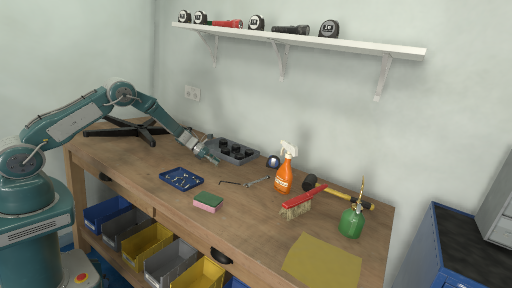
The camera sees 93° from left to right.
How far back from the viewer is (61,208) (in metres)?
0.830

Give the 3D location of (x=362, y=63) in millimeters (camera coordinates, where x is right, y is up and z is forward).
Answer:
(474, 358, 1081)

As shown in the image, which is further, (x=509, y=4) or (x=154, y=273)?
(x=154, y=273)

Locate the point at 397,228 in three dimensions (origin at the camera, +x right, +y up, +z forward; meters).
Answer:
(0.665, -0.397, 1.142)

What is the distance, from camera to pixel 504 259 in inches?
29.39

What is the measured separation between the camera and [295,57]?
123.9cm

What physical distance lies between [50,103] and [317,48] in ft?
4.903

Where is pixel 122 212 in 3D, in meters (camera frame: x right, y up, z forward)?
(-0.876, -0.450, 1.594)

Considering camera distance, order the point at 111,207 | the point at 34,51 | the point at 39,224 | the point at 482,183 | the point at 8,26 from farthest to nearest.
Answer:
1. the point at 111,207
2. the point at 34,51
3. the point at 8,26
4. the point at 482,183
5. the point at 39,224

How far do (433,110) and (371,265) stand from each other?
665 millimetres

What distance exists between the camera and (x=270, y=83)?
1344 mm

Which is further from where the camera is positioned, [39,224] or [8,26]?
[8,26]

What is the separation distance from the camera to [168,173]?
3.495 ft

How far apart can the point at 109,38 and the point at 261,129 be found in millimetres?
1119

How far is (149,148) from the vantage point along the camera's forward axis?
1.295 m

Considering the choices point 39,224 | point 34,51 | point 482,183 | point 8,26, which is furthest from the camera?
point 34,51

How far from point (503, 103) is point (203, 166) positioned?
1215 mm

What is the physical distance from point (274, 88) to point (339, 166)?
1.768 ft

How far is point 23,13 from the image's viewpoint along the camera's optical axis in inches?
46.44

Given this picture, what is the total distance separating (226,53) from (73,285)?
1332 mm

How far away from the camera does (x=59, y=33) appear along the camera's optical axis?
131.6 centimetres

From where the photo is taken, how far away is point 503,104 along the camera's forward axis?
34.13 inches

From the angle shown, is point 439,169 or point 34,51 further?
point 34,51
